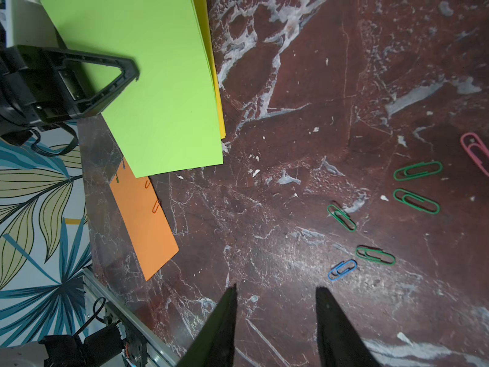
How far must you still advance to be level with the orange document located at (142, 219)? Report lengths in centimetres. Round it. 25 cm
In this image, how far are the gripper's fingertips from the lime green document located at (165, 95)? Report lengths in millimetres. 250 mm
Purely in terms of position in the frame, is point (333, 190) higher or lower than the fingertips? higher
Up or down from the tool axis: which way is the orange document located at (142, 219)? down
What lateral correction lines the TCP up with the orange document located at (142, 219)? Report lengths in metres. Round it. 0.25 m left
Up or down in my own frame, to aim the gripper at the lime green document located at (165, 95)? up
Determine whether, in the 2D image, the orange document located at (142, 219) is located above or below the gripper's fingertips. above
